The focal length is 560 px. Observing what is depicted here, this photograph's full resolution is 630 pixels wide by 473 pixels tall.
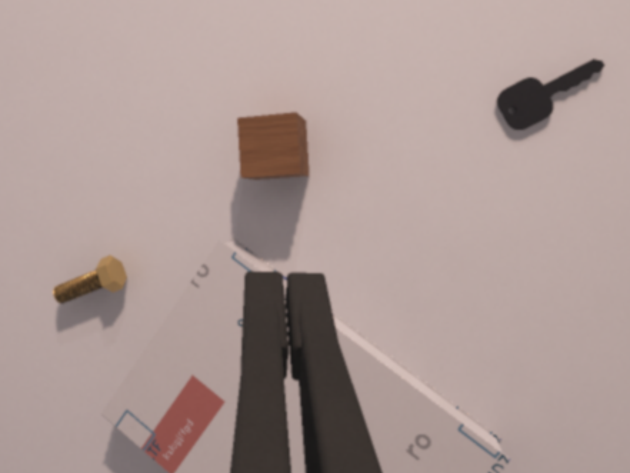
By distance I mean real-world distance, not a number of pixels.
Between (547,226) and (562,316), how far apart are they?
0.152 feet

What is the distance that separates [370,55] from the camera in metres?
0.307

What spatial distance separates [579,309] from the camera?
0.302 m

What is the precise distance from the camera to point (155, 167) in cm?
33.0

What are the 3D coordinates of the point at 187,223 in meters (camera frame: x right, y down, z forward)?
(-0.076, -0.008, 0.329)

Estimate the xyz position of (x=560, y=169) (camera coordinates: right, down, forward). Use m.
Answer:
(0.125, -0.035, 0.298)

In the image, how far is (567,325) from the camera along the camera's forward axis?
30.3 cm

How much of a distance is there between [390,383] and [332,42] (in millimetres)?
185

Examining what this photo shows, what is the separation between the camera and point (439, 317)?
31.2 cm

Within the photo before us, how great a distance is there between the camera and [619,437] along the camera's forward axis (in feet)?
0.995

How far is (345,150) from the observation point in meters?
0.313

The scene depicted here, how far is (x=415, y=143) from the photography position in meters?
0.307

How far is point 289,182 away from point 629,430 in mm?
213

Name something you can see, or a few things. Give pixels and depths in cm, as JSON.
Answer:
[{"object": "bolt", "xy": [93, 280], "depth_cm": 32.5}, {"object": "block", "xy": [273, 146], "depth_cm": 28.7}, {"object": "book", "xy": [202, 396], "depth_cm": 30.8}, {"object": "key", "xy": [539, 95], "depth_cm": 29.3}]
